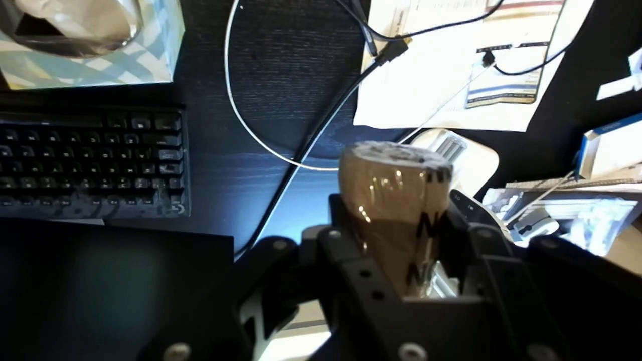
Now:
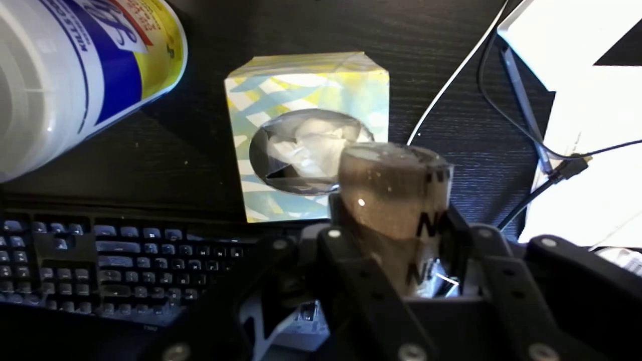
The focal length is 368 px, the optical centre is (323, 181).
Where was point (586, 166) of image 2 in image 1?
[406, 48]
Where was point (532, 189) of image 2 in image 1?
[362, 71]
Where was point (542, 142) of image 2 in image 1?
[366, 22]
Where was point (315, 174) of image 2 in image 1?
[78, 32]
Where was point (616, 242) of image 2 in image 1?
[436, 123]
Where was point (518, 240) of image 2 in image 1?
[353, 123]
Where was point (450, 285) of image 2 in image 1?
[294, 166]
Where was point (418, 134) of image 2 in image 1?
[240, 7]
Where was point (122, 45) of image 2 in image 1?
out of view
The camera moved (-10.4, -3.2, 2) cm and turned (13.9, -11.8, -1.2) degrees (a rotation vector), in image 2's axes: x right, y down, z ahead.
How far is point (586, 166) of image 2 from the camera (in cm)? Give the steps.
Match in image 1: (406, 48)
Lens distortion: small
Corrected for the turn = (406, 48) rotated by (-13.9, 11.8, 1.2) degrees = (486, 140)
Parallax in x = 486 − 586 = -100 px
Pixels from centre = 486 − 323 = 163 px
Depth = (focal length × move right − pixels from centre × move ahead) ÷ parallax = (368 × (-10.4) − 163 × 2) ÷ (-100) = (-3827.2 − 326) ÷ (-100) = -4153.2 ÷ (-100) = 41.5 cm
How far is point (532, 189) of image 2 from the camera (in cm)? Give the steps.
Match in image 1: (362, 71)
Lens distortion: small
Corrected for the turn = (362, 71) rotated by (-13.9, 11.8, 1.2) degrees = (440, 163)
Parallax in x = 440 − 532 = -92 px
Pixels from centre = 440 − 323 = 117 px
Depth = (focal length × move right − pixels from centre × move ahead) ÷ parallax = (368 × (-10.4) − 117 × 2) ÷ (-92) = (-3827.2 − 234) ÷ (-92) = -4061.2 ÷ (-92) = 44.1 cm
